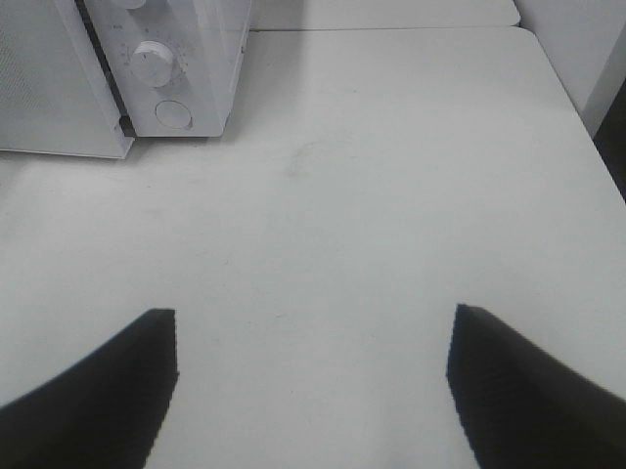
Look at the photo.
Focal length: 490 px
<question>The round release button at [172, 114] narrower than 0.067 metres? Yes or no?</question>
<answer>Yes.</answer>
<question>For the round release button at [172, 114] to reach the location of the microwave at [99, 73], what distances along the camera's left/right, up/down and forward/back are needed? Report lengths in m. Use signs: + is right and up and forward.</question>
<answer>[-0.061, 0.033, -0.029]</answer>
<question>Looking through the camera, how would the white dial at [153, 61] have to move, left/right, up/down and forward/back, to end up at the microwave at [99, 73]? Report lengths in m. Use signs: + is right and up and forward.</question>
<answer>[-0.063, -0.001, 0.036]</answer>
